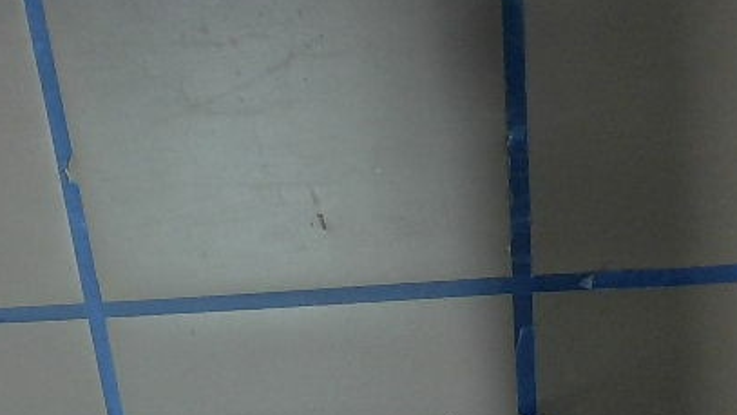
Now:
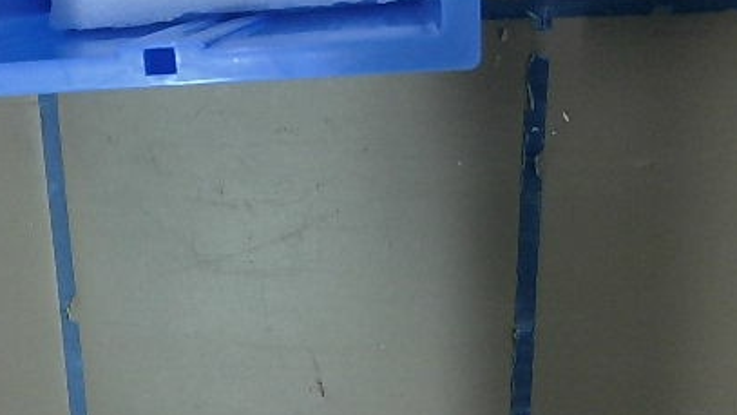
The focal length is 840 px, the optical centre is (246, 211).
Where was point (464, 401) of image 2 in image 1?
[464, 218]
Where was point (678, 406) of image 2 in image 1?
[676, 198]
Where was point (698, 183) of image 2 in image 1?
out of view
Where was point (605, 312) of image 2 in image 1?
[596, 109]
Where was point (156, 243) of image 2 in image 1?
[146, 92]
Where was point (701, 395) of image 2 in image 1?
[699, 184]
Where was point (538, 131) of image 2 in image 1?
out of view
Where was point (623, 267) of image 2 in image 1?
[610, 60]
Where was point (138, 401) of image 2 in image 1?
[145, 256]
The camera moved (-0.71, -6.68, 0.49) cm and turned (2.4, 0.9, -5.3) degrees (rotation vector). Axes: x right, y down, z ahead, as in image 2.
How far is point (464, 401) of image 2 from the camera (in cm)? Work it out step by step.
Same point in image 1: (464, 218)
Lens distortion: small
Corrected for the turn = (464, 218) rotated by (-2.4, -0.9, 5.3) degrees = (447, 273)
Parallax in y = 273 - 401 = -128 px
Pixels from centre = 273 - 211 = 62 px
Depth = (focal length * move down - pixels from centre * move ahead) / parallax = (840 * (-6.68) - 62 * 0.49) / (-128) = (-5611.2 - 30.38) / (-128) = -5641.58 / (-128) = 44.1 cm
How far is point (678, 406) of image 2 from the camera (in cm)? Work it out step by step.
Same point in image 1: (676, 198)
Lens distortion: small
Corrected for the turn = (676, 198) rotated by (-2.4, -0.9, 5.3) degrees = (658, 272)
Parallax in y = 272 - 406 = -134 px
Pixels from centre = 272 - 211 = 61 px
Depth = (focal length * move down - pixels from centre * move ahead) / parallax = (840 * (-6.68) - 61 * 0.49) / (-134) = (-5611.2 - 29.89) / (-134) = -5641.09 / (-134) = 42.1 cm
